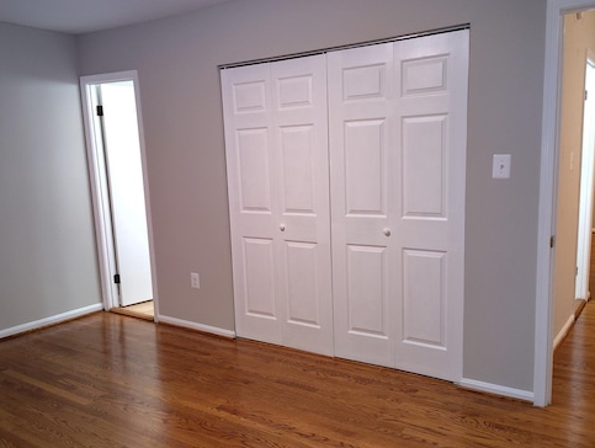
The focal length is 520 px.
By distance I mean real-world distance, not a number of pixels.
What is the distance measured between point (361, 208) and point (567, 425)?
62.7 inches

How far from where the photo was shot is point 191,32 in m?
3.76

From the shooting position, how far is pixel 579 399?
8.95 ft

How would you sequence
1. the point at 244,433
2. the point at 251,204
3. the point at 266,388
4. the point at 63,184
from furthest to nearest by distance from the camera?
the point at 63,184, the point at 251,204, the point at 266,388, the point at 244,433

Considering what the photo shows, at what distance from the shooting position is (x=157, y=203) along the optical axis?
4.19m

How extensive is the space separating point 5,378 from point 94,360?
21.1 inches

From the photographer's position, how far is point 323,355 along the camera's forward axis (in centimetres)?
348

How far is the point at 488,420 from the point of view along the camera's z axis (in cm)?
255

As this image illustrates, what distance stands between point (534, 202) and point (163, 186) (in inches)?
107

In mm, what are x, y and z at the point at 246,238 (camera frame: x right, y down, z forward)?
(-363, 104, 3747)

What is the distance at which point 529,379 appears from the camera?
2707mm

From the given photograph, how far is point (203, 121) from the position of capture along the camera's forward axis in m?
3.81

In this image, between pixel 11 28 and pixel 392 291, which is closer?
pixel 392 291

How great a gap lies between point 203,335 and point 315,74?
213 cm

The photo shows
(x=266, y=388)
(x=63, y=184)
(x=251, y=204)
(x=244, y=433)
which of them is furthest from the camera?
(x=63, y=184)

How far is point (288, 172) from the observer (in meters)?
3.47

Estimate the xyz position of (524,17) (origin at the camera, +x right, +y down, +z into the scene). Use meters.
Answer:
(1.10, -1.00, 2.54)

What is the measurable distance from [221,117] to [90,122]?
4.77 ft

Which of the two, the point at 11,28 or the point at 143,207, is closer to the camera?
the point at 11,28

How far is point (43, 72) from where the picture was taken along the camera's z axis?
4.24 meters

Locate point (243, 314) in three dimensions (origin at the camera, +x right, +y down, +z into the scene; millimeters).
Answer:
(-404, 678, 3852)

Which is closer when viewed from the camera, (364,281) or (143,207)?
(364,281)

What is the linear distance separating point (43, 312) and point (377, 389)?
2915 millimetres
